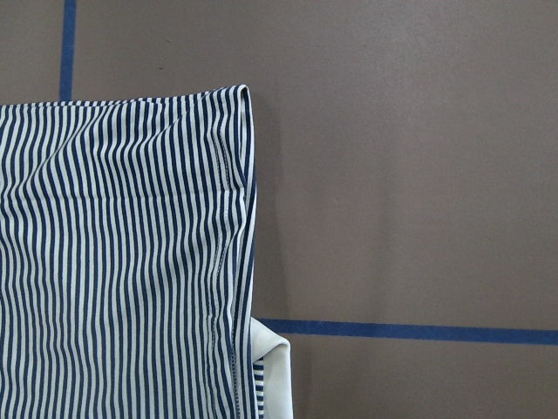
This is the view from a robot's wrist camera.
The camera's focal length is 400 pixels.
Is the spot at column 101, row 397 more distant from the camera than 6 inches? Write 1 for yes and 0 for no.
1
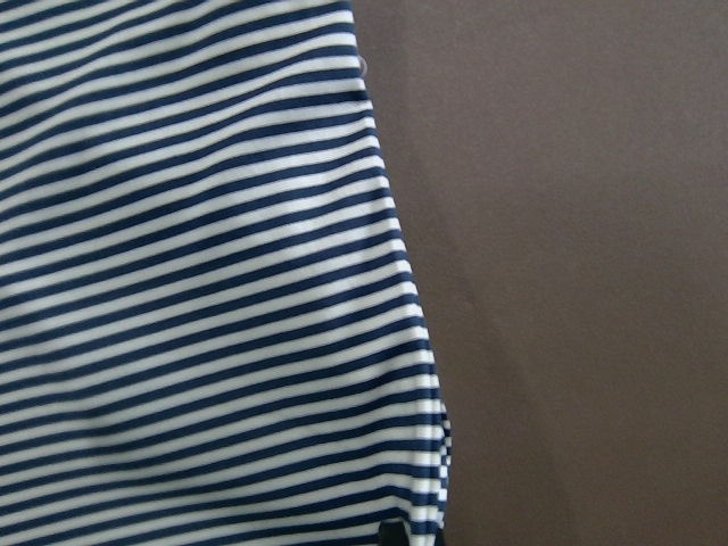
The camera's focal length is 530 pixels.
Is the spot at column 509, row 331 more distant from the camera than 5 inches? Write 1 for yes and 0 for no.
1
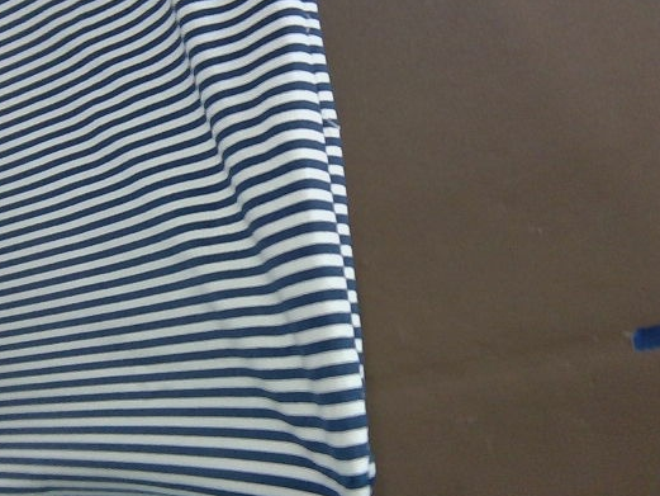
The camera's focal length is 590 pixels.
Is the spot at column 41, row 320 more distant from the camera than 5.7 inches? Write 1 for yes and 0 for no.
1
